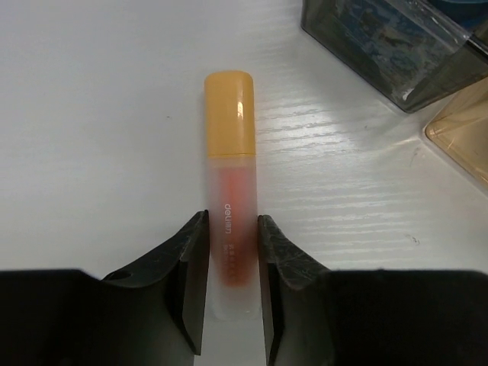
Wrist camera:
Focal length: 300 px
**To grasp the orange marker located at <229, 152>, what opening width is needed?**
About 2.2 cm across.

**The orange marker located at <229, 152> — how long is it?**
11.4 cm end to end.

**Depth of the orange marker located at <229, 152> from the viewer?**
Looks like 13.8 cm.

